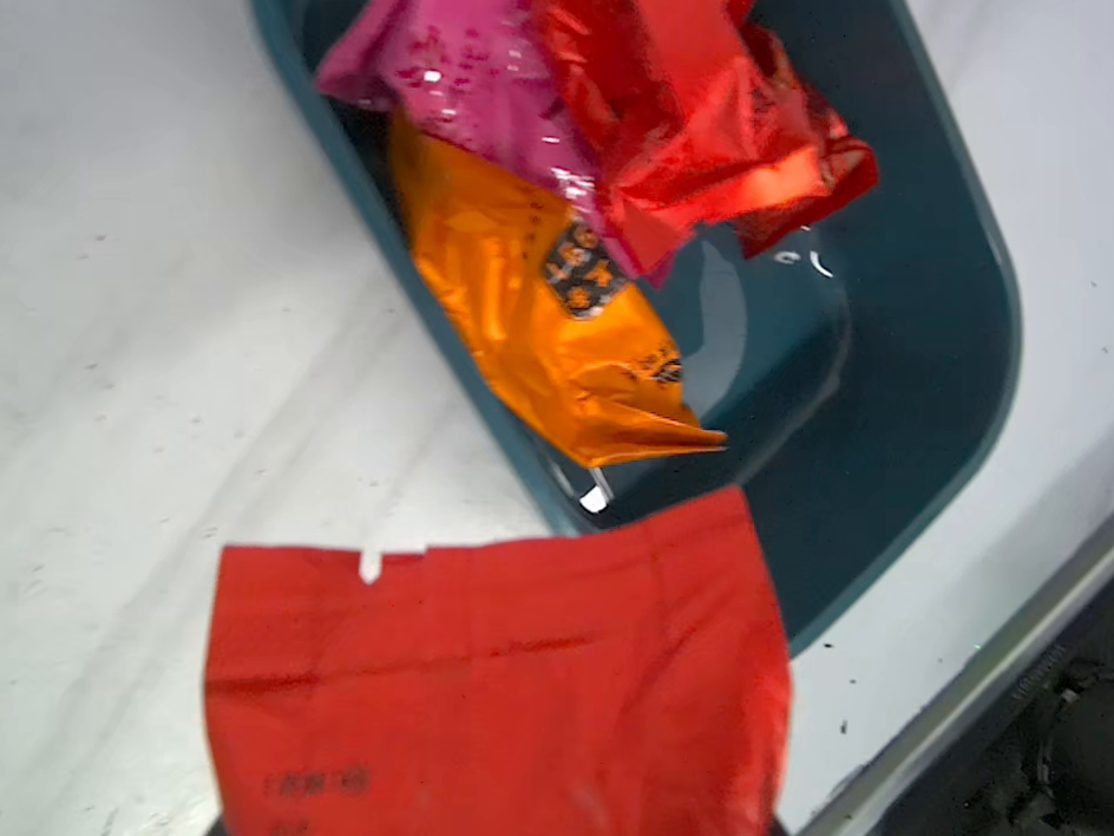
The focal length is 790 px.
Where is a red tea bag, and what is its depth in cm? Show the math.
Pixel: (499, 732)
Opposite edges: (224, 808), (783, 743)
Apparent size = sqrt((783 - 224)**2 + (808 - 743)**2) = 563 px
Real size ~ 4.4 cm
Depth = focal length * real size / apparent size = 790 * 4.4 / 563 = 6.2 cm
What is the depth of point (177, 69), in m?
0.218
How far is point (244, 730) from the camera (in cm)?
6.3
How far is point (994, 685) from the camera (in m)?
0.339
